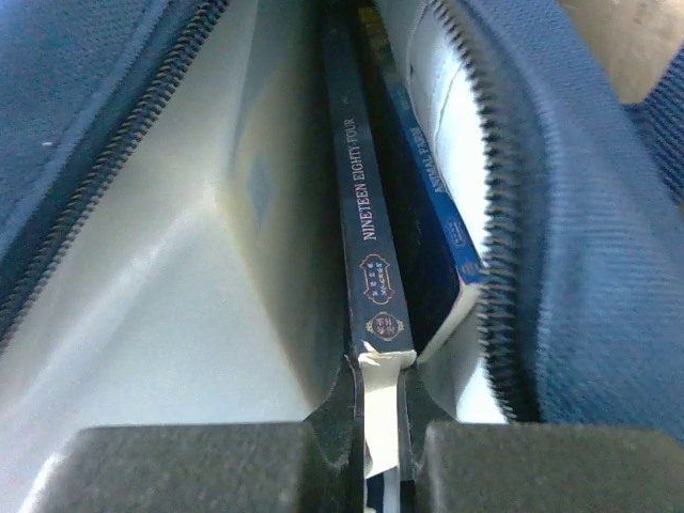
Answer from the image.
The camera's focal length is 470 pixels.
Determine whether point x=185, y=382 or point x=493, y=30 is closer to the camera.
point x=493, y=30
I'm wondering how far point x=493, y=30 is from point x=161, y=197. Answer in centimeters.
8
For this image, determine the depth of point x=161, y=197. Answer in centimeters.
11
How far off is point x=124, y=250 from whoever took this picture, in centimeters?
11
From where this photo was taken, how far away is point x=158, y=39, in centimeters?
9
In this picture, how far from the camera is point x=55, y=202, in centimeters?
9
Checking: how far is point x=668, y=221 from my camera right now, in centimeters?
8
